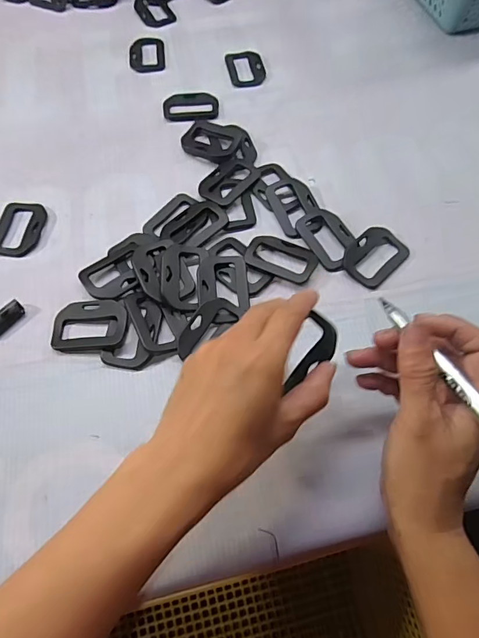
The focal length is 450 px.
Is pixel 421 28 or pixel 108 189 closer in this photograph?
pixel 108 189

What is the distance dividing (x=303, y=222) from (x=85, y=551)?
30.6 centimetres

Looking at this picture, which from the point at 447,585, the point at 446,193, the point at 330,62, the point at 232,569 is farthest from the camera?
the point at 330,62

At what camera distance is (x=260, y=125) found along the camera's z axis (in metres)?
0.48

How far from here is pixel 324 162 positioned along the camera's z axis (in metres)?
0.45

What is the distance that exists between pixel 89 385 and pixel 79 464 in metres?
0.06

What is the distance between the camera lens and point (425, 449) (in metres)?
0.24

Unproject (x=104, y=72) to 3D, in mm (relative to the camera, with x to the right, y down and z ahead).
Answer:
(-158, -289, 525)

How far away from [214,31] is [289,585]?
24.62 inches

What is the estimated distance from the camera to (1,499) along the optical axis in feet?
0.99

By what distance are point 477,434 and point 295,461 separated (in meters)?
0.12

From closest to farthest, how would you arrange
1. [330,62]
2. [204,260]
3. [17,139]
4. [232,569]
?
[232,569], [204,260], [17,139], [330,62]

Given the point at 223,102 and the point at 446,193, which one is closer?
the point at 446,193

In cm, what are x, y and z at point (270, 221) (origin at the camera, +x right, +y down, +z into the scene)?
(2.9, -9.1, 41.7)

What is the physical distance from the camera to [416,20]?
564mm

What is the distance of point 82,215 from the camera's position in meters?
0.42

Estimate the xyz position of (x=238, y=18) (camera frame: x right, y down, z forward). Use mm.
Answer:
(-2, -388, 578)

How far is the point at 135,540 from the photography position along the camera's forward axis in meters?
0.21

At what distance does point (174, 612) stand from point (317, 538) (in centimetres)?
17.8

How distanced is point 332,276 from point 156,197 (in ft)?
0.62

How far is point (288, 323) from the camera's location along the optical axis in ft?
0.84

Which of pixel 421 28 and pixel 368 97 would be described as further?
pixel 421 28

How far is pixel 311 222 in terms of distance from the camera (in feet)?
1.35
